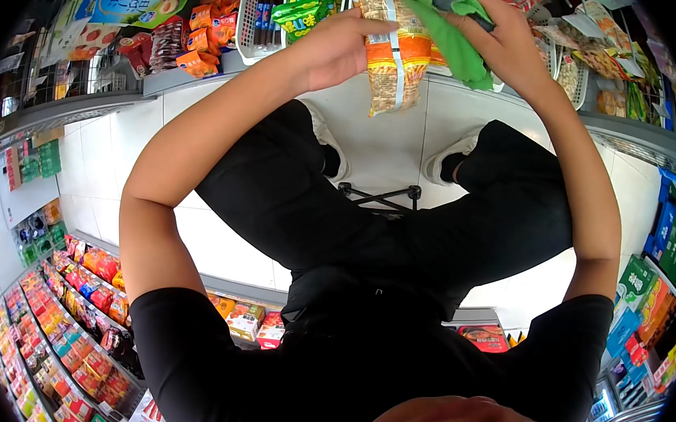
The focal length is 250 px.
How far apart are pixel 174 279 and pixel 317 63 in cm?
24.8

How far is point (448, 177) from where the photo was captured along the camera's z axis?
594mm

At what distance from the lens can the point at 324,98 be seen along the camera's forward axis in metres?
0.678

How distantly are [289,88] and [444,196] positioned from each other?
24.33 inches

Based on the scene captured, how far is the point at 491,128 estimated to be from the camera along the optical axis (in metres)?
0.440

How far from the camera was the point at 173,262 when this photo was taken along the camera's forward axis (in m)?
0.200

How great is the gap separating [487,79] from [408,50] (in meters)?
0.099

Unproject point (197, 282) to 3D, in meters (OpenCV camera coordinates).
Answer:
(-0.150, 0.075, 0.220)

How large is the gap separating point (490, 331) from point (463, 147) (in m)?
0.708

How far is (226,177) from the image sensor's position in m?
0.277

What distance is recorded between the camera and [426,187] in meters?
0.732

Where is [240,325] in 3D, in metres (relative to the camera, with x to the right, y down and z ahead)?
(-0.360, 0.416, 0.775)

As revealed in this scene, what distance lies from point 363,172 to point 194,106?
62.9cm

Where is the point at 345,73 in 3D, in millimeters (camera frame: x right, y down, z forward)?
(9, -155, 244)

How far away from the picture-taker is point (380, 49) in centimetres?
23.8

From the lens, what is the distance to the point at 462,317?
33.21 inches

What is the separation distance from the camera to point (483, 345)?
686 millimetres
